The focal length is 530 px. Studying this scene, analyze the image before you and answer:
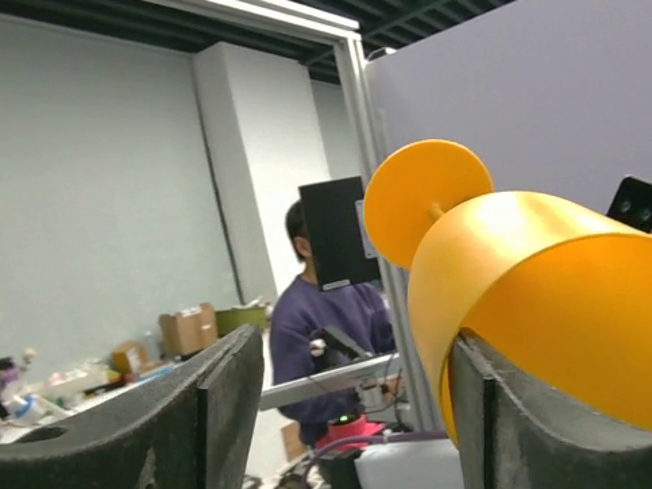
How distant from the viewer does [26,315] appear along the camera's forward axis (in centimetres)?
251.3

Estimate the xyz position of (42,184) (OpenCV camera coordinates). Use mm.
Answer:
(-1340, -282, 2656)

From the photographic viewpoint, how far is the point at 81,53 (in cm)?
290.1

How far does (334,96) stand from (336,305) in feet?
9.36

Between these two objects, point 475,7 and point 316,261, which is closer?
point 316,261

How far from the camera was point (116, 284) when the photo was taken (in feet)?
9.34

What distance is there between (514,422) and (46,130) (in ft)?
9.91

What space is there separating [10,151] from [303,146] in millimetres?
1701

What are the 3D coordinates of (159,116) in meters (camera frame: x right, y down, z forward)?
(-0.949, -0.731, 3.188)

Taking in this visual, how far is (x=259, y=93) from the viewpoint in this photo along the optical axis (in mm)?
3437

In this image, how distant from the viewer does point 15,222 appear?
99.97 inches

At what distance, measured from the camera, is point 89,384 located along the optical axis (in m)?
2.62

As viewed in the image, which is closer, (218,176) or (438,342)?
(438,342)

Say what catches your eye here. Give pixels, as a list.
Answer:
- wine glass (568, 301)

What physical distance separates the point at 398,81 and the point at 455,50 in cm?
9.6

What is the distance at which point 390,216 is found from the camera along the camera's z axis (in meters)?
0.30

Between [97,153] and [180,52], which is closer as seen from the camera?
[97,153]

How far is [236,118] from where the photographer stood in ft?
10.73
